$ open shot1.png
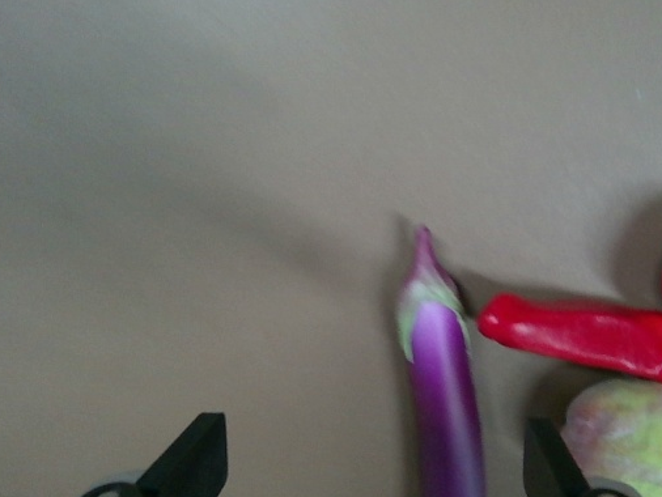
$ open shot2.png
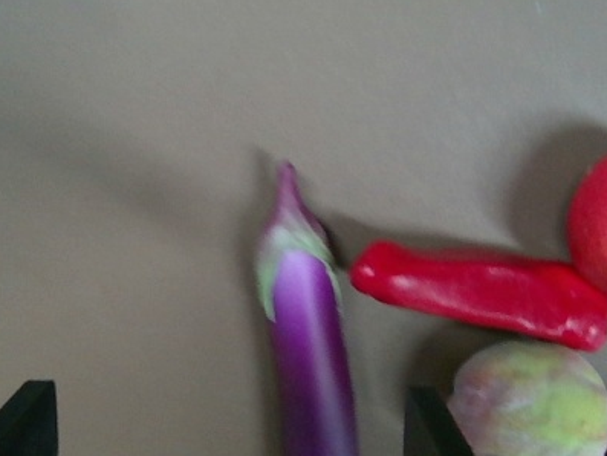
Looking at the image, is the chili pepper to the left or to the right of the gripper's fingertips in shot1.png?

right

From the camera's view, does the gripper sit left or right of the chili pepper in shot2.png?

left

